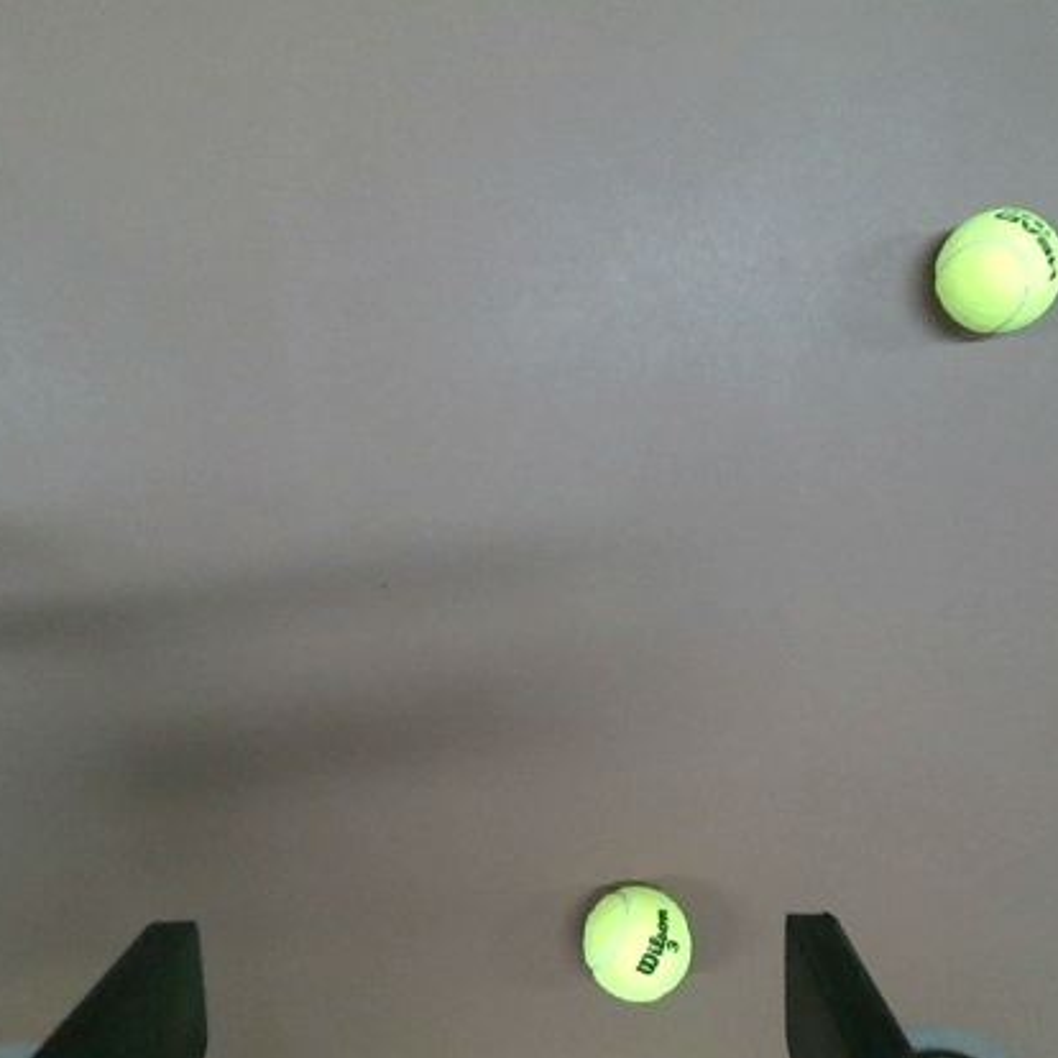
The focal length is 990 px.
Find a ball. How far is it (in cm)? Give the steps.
Location: (1000, 267)
Endpoints: (1000, 208), (1000, 333)
Size in the image = 333 - 208 = 125 px
Actual size ~ 6.6 cm
Depth = focal length * actual size / size in the image = 990 * 6.6 / 125 = 52.3 cm
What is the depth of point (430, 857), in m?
0.650
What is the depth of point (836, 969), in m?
0.131
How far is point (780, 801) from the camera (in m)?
0.640
